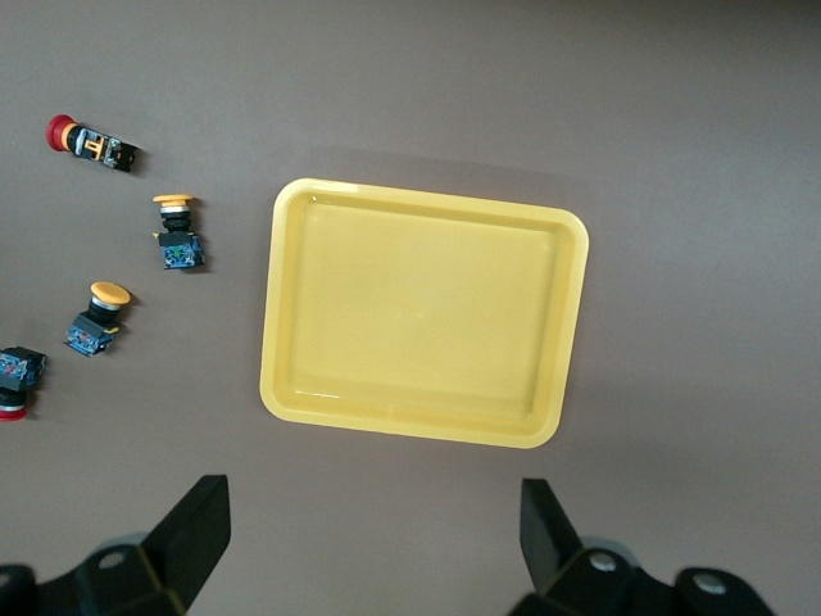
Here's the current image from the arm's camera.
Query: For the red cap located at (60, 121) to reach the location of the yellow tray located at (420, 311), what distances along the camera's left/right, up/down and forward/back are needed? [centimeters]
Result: 37.0 cm right, 19.5 cm down, 5.6 cm forward
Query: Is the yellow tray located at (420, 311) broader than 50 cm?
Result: Nope
